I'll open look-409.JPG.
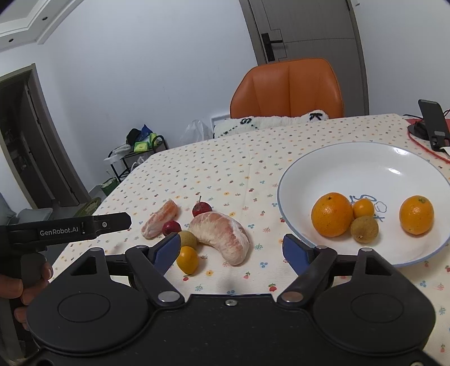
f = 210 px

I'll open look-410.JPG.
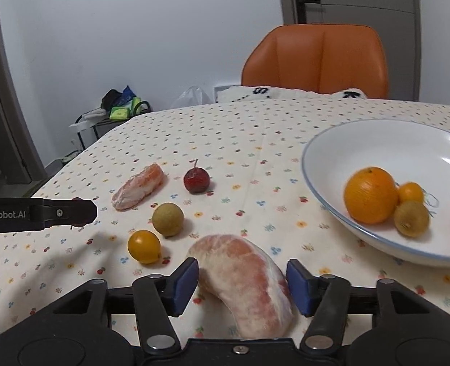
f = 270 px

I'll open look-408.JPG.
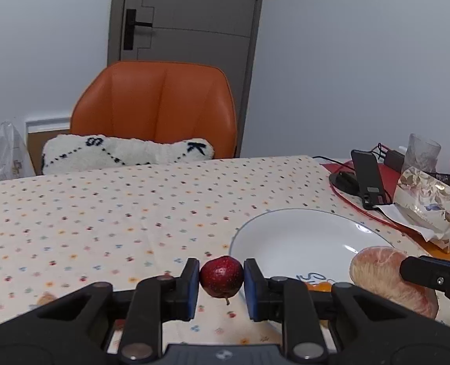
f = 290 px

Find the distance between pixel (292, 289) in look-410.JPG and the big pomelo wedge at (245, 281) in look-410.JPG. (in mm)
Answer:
It comes to 22 mm.
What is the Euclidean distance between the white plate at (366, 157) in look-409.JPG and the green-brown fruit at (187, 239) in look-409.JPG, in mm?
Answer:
Straight line: 253 mm.
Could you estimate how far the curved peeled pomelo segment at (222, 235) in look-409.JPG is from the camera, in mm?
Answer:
Roughly 217 mm from the viewpoint.
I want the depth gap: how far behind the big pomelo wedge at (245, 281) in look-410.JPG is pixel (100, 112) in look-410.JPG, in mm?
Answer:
1723 mm, approximately.
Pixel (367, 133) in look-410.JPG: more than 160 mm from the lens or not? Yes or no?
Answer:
yes
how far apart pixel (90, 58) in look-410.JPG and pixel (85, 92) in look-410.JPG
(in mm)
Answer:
Somewhere around 291 mm.
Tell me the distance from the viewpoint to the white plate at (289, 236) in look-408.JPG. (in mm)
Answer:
Approximately 339 mm.
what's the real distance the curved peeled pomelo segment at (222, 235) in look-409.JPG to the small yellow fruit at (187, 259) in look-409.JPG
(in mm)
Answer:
45 mm or so.
